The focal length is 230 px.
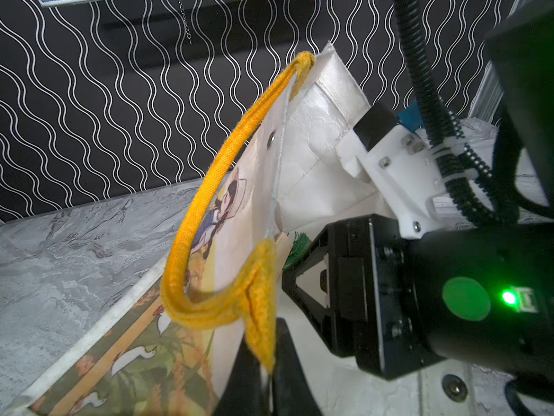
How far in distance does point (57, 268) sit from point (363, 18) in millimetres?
674

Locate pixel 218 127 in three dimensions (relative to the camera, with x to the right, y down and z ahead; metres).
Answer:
(-0.125, -0.161, 0.482)

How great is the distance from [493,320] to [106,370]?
0.317 m

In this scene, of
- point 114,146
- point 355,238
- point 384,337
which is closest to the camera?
point 384,337

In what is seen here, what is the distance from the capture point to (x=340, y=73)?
0.583 feet

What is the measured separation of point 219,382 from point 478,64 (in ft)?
2.496

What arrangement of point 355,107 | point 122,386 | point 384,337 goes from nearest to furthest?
point 384,337
point 355,107
point 122,386

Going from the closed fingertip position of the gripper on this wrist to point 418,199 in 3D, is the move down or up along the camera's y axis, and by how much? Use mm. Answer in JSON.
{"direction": "up", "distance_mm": 51}

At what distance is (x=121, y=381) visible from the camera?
0.761 ft

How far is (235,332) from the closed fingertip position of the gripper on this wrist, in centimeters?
11.3

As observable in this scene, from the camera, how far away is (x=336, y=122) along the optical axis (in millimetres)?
190

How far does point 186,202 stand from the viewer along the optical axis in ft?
1.476

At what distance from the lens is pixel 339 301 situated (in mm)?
132

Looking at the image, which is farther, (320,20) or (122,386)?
(320,20)

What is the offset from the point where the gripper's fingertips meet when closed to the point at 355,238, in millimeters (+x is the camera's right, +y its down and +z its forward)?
(47, -30, 36)

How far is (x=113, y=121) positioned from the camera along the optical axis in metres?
0.430

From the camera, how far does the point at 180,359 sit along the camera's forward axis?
242 millimetres

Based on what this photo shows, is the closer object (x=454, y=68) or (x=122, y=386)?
(x=122, y=386)

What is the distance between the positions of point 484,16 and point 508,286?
0.651 metres

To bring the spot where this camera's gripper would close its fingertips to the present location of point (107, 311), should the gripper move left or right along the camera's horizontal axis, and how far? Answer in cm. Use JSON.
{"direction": "left", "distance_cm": 22.1}

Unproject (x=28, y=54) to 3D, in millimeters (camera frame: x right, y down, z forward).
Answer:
(-399, -230, 347)

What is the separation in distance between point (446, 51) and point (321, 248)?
0.589 m

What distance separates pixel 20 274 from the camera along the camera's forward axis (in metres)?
0.362

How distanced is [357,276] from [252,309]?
72 millimetres

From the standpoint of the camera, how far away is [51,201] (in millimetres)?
488

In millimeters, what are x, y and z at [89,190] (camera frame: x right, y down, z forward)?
(-412, -36, 494)

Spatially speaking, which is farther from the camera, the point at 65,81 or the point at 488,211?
the point at 65,81
